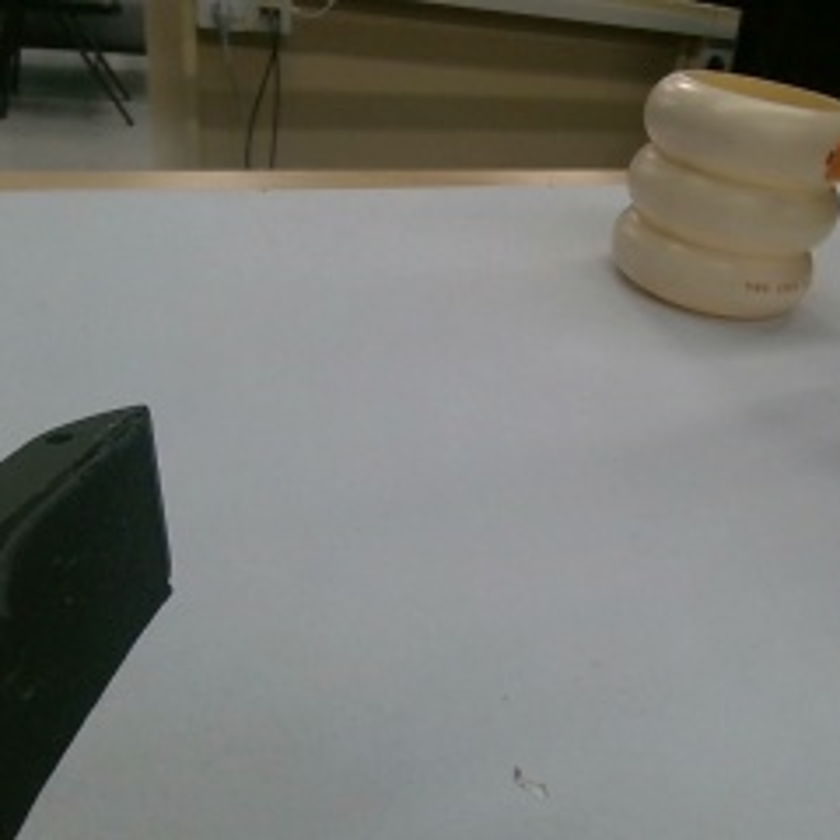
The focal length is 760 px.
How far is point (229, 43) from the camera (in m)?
1.43
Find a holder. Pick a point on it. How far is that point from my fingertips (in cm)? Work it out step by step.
Where the fingertips would meet: pixel (526, 434), depth ≈ 11.2 cm
Holder: pixel (736, 194), depth ≈ 34.0 cm
Forward = object depth − fingertip depth = 34.0 − 11.2 = 22.8 cm
Right of the fingertips ≈ 11.5 cm
Down from the fingertips ≈ -10.4 cm
Distance = √(forward² + right² + down²) = √(22.8² + 11.5² + (-10.4)²) = 27.6 cm
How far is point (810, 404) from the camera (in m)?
0.31
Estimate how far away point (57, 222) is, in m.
0.35
